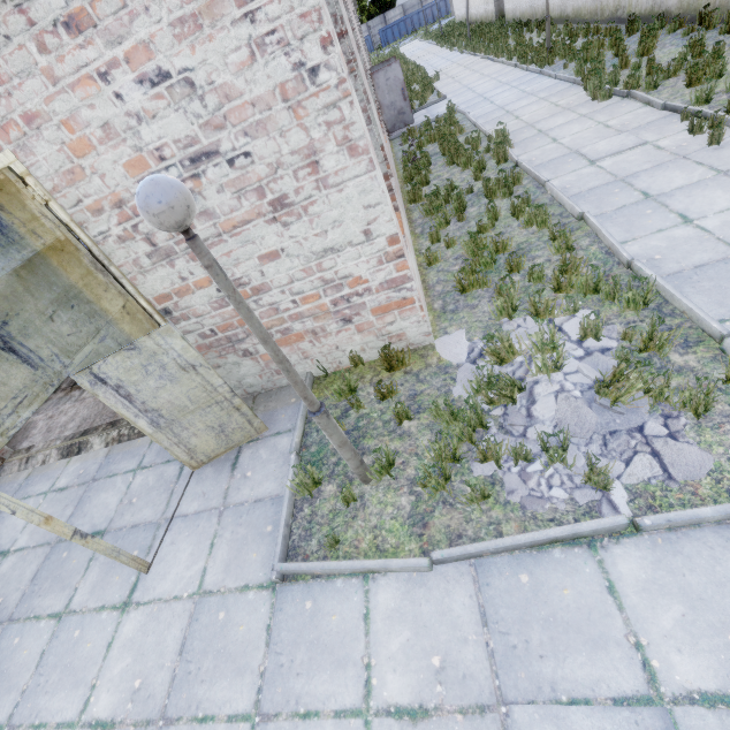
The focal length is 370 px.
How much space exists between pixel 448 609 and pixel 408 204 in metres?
9.03

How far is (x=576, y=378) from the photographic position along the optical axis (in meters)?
3.97

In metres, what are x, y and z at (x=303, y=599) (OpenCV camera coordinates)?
(-0.60, 2.29, 3.61)

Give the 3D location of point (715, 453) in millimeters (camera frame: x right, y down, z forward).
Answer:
(3030, 761, 3186)

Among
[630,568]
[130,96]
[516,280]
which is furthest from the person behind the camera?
[516,280]

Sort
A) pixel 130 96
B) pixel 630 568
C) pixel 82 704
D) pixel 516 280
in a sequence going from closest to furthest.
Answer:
pixel 630 568
pixel 130 96
pixel 82 704
pixel 516 280

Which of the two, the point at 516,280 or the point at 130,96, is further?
the point at 516,280

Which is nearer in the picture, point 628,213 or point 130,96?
point 130,96

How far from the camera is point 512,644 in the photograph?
9.20 feet

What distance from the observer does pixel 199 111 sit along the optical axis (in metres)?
3.55

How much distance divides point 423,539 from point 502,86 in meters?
17.3

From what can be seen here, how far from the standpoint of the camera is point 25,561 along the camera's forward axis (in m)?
5.46

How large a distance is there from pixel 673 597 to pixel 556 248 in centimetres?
498

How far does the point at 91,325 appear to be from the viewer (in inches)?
171

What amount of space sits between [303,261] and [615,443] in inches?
154

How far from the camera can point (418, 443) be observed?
437 centimetres

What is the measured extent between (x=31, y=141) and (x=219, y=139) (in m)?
1.90

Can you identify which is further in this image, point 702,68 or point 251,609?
point 702,68

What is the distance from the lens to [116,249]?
4.50m

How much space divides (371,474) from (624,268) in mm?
4473

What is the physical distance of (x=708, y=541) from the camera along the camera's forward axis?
2.80 metres

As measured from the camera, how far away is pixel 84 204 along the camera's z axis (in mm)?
4135

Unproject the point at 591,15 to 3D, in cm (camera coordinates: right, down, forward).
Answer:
(993, -1534, 1612)
